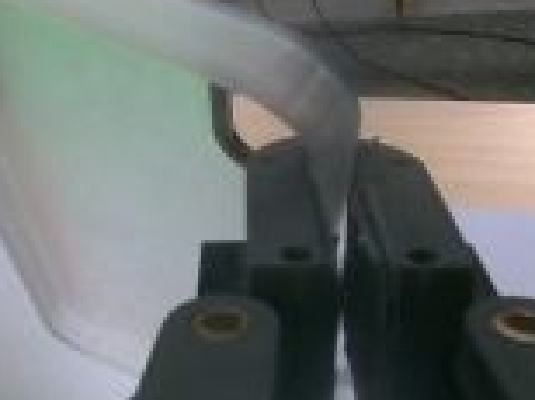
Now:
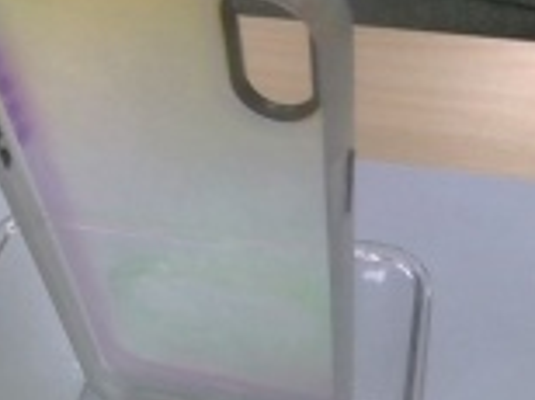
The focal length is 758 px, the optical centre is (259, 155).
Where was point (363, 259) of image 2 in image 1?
hidden
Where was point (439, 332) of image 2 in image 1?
hidden
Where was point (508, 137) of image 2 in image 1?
out of view
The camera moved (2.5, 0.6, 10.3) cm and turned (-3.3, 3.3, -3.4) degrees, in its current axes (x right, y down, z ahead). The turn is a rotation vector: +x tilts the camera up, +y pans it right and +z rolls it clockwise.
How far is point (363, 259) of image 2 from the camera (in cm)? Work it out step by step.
In image 1: hidden, so can't triangulate
Depth ~ 24.6 cm
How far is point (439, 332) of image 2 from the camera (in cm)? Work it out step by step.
In image 1: hidden, so can't triangulate
Depth ~ 22.8 cm
